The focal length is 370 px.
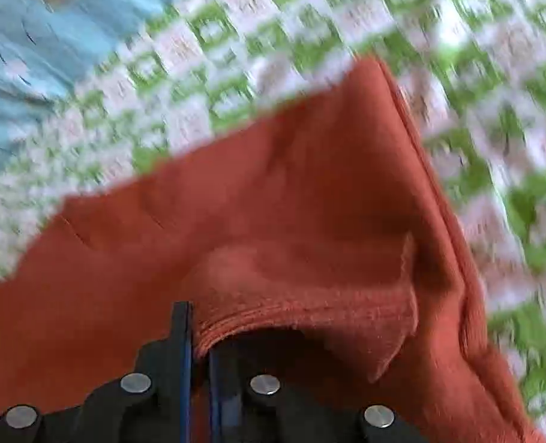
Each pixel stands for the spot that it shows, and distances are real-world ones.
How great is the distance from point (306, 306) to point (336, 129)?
108 millimetres

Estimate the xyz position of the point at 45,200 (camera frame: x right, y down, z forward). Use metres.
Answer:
(-0.258, -0.024, 0.364)

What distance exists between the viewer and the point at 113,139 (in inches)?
12.83

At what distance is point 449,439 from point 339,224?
10.5 cm

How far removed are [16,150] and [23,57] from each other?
171 mm

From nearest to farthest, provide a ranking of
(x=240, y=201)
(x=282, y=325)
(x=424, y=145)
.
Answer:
(x=282, y=325) → (x=424, y=145) → (x=240, y=201)

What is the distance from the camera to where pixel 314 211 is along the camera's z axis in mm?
182

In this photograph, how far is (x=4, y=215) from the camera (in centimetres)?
41.8

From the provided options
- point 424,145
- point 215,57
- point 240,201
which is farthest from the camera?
point 215,57

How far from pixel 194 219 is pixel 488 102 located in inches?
7.50

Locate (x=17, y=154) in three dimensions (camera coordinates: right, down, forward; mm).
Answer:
(-375, -102, 445)

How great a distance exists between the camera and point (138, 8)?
1.062 ft

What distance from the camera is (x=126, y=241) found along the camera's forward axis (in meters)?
0.27

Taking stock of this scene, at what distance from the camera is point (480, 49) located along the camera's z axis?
0.17 meters

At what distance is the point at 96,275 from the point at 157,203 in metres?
0.08

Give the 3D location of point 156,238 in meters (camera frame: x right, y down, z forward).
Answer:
(-0.082, 0.012, 0.250)

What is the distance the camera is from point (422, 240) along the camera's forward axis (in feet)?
0.44

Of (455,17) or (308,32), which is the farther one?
(308,32)

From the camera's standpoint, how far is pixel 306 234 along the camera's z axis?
17.8 centimetres

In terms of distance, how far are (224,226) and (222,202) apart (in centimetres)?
1.8

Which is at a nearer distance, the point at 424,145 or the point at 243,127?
the point at 424,145

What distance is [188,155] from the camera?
249 millimetres

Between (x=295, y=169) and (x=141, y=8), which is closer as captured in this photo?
(x=295, y=169)
